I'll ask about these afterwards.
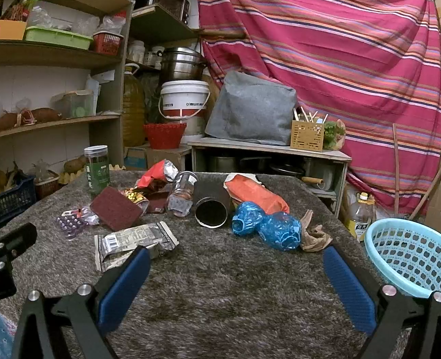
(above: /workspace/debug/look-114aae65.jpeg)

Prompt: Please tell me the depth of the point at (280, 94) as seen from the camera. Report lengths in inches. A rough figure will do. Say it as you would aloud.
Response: thirty-six inches

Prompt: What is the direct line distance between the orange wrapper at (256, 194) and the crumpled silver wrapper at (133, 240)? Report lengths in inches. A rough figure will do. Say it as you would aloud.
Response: ten inches

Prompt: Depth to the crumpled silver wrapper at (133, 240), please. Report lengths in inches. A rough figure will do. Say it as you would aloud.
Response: eleven inches

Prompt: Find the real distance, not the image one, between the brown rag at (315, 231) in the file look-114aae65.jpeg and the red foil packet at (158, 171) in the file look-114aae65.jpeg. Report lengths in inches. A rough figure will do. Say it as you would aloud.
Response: twelve inches

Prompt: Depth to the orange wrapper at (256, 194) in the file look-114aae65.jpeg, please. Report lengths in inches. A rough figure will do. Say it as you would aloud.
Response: sixteen inches

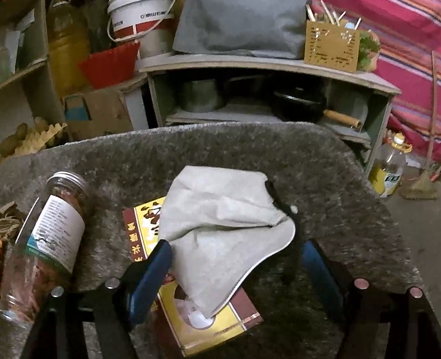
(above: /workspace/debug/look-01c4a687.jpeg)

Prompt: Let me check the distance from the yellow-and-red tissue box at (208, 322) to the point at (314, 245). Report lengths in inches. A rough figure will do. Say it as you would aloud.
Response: three inches

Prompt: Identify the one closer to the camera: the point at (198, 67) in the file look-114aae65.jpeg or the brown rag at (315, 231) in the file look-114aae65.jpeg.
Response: the brown rag at (315, 231) in the file look-114aae65.jpeg

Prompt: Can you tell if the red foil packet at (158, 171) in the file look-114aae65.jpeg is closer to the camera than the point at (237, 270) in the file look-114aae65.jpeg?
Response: no

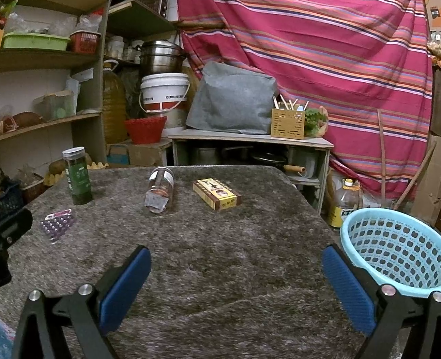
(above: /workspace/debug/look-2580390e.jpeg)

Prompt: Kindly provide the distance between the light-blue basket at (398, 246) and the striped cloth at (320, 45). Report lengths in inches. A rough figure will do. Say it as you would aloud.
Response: forty-eight inches

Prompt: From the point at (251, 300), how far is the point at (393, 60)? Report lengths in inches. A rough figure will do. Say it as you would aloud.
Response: sixty-four inches

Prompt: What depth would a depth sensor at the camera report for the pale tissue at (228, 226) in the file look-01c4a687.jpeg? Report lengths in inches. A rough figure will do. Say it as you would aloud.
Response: five inches

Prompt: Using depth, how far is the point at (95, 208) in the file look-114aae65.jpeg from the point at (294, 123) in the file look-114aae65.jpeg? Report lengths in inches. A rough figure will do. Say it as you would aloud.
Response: thirty-three inches

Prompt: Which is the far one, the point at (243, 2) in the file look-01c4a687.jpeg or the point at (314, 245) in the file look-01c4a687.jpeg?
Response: the point at (243, 2) in the file look-01c4a687.jpeg

